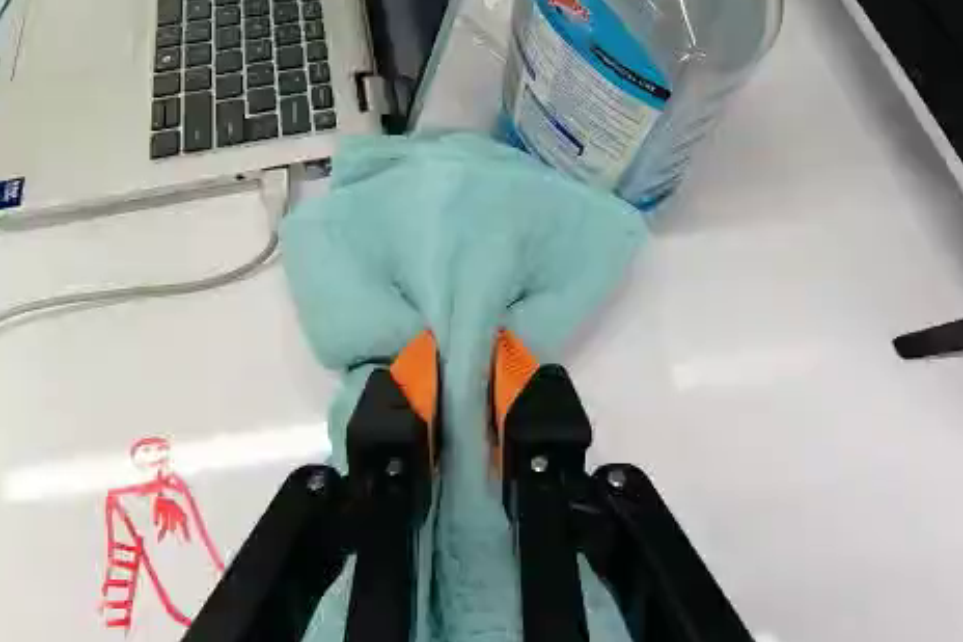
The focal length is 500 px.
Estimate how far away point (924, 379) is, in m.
0.232
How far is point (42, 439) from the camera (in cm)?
22.4
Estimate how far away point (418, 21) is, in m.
0.231
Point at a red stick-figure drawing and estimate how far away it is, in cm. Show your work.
Location: (156, 526)
Edges: (107, 532), (209, 536)
Size in pixels = sqrt((209 - 107)^2 + (536 - 532)^2) = 102 px
True size: about 4.4 cm
Depth = focal length * true size / size in pixels = 500 * 4.4 / 102 = 21.6 cm
